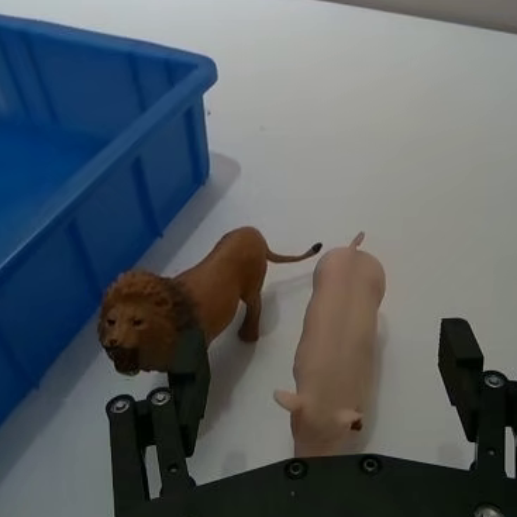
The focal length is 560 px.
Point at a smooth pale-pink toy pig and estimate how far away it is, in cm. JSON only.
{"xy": [335, 350], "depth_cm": 19.3}
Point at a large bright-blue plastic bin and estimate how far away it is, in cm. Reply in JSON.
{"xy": [33, 150], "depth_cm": 34.5}
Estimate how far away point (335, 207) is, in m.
0.316
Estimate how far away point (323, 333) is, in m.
0.197
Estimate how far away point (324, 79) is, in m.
0.424
